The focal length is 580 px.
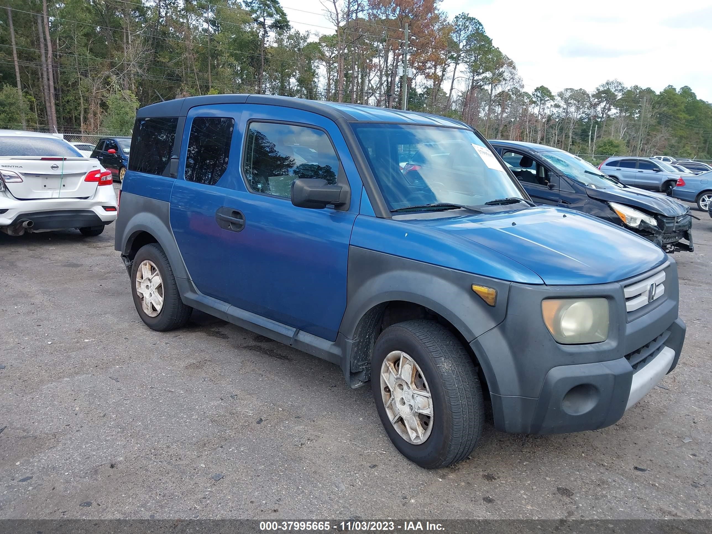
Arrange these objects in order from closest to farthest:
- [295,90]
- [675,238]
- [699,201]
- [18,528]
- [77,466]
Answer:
[18,528] < [77,466] < [675,238] < [699,201] < [295,90]

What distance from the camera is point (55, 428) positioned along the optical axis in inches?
136

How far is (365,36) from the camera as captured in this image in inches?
2067

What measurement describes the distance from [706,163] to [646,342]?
39.1m

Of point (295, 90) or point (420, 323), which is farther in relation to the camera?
point (295, 90)

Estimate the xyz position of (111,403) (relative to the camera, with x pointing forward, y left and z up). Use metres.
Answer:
(3.79, 1.60, -0.89)

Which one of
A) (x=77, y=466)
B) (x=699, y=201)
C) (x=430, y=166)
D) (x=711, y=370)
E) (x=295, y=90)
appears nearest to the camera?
(x=77, y=466)

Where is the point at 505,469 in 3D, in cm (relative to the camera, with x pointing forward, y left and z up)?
(313, -81, -109)

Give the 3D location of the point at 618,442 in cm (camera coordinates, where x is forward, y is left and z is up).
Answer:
(343, -155, -104)

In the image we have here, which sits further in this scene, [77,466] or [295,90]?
[295,90]

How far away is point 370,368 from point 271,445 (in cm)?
72

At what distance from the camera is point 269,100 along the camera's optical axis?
4059 mm

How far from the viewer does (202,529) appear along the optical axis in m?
2.60

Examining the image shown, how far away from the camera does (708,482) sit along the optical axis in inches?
119

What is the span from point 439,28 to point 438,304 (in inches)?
2310

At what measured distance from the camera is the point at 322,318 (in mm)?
3570

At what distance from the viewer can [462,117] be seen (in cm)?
6981

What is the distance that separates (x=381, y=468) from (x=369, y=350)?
0.69 metres

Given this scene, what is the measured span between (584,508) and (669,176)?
2318cm

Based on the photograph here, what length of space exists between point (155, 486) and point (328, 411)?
3.90 ft

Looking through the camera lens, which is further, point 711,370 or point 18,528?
point 711,370

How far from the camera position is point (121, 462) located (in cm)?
311

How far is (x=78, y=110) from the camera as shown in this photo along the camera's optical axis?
57.0 m
